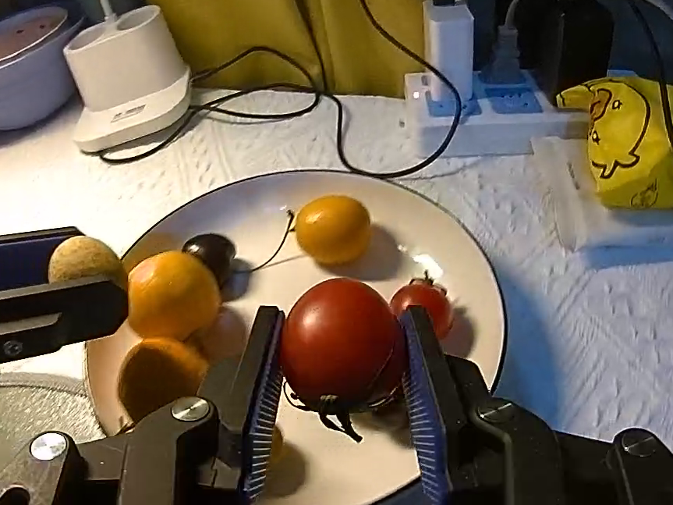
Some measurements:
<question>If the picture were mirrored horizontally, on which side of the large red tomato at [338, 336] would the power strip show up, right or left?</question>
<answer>Left</answer>
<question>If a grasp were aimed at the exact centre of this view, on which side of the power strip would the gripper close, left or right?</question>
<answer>Left</answer>
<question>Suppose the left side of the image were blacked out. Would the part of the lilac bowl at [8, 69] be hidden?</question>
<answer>Yes</answer>
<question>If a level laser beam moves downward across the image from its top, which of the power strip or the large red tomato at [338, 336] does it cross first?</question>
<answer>The power strip</answer>
